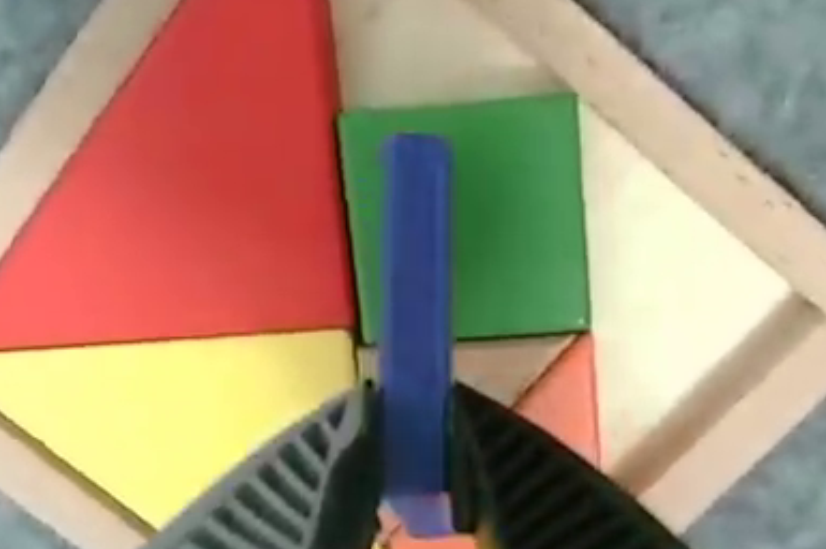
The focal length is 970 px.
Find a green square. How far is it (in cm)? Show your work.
Position in the image: (513, 217)
Endpoints: (457, 103), (475, 342)
Size in pixels = √((475 - 457)² + (342 - 103)²) = 240 px
Actual size ≈ 3.6 cm
Distance from the camera = focal length · actual size / size in pixels = 970 · 3.6 / 240 = 14.6 cm
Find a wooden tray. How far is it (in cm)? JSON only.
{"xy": [664, 138], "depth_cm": 13.9}
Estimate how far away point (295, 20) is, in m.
0.14
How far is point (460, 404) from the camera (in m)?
0.12
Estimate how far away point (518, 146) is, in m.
0.14
